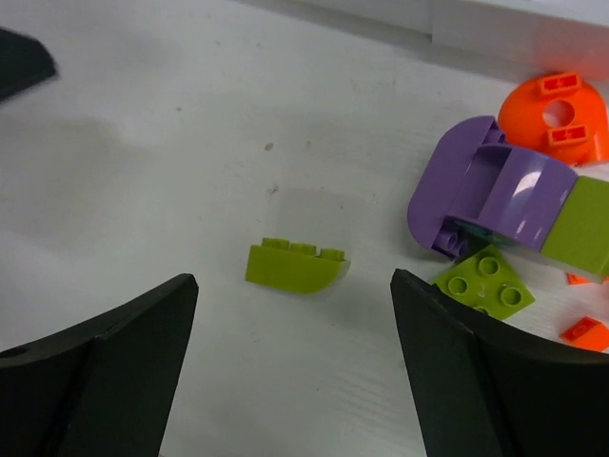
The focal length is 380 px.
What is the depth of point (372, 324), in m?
0.205
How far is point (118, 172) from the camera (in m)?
0.256
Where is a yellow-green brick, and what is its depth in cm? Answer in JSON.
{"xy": [578, 238], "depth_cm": 13.0}
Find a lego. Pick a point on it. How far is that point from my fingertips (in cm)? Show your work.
Where the fingertips would meet: pixel (293, 280), depth: about 14.9 cm
Lego: pixel (282, 266), depth: about 18.8 cm
Forward = object depth - fingertip depth = 18.8 - 14.9 = 3.9 cm
Right of the fingertips: about -0.7 cm
Down from the fingertips: about -0.2 cm
Straight-line distance = sqrt(forward^2 + right^2 + down^2) = sqrt(3.9^2 + (-0.7)^2 + (-0.2)^2) = 4.0 cm
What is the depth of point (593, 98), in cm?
17.2
